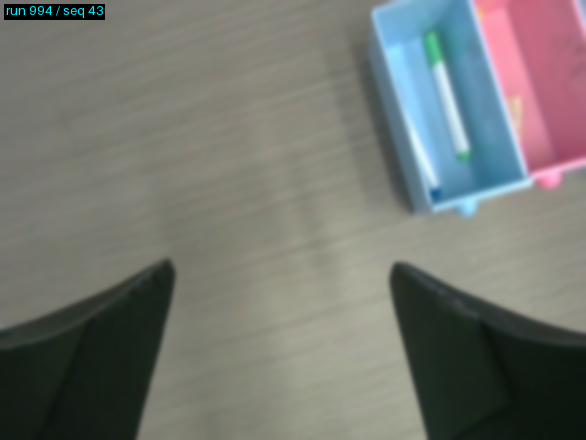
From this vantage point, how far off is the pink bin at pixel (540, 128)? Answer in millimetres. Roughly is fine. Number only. 335
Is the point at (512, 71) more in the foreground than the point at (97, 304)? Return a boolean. False
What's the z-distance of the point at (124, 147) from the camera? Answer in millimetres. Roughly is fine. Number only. 362
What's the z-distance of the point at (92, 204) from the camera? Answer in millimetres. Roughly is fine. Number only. 362
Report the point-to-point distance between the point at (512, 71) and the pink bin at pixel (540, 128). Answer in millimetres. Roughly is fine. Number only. 62
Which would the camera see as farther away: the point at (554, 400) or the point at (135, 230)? point at (135, 230)
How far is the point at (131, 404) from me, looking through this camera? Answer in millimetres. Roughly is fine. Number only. 107
